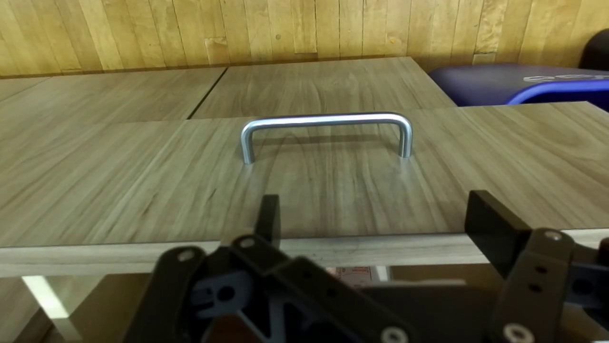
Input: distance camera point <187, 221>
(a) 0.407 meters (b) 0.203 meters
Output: (b)
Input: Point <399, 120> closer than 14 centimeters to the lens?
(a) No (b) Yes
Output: (a)
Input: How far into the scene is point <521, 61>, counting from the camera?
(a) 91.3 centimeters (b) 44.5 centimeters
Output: (a)
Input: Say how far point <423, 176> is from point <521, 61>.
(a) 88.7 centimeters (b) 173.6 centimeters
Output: (a)
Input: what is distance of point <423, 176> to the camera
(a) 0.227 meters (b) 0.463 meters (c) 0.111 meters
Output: (a)
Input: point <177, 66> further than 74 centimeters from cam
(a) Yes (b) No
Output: (a)
